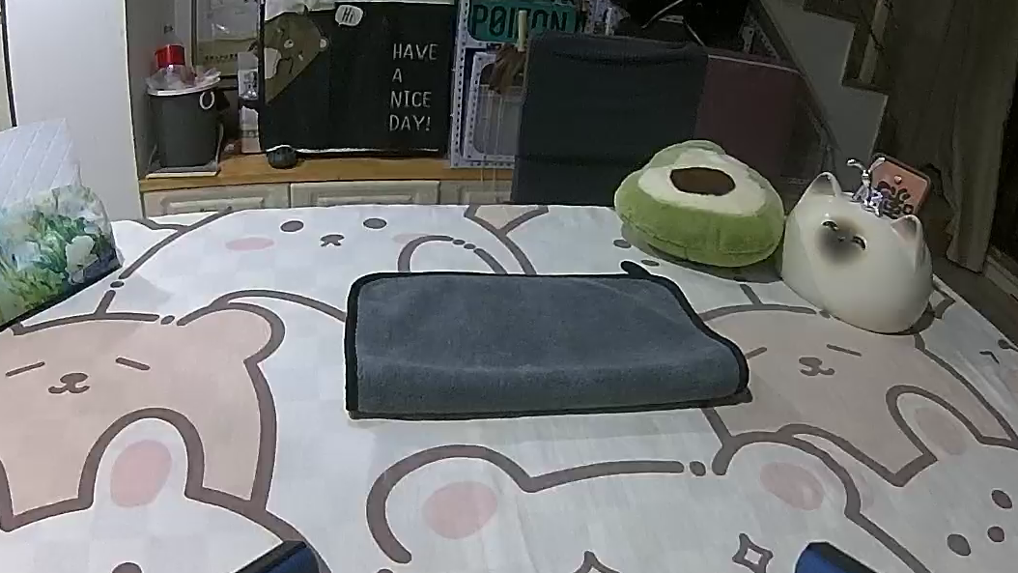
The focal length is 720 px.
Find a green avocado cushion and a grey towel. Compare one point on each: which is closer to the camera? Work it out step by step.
Green avocado cushion: pixel (694, 200), depth ≈ 68.2 cm
Grey towel: pixel (432, 344), depth ≈ 53.8 cm
Comparison: 53.8 < 68.2
Answer: grey towel
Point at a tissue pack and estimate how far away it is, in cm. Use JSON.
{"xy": [14, 262], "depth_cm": 49.5}
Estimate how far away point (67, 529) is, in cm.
35.8
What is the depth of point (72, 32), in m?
1.596
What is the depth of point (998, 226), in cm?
279.8
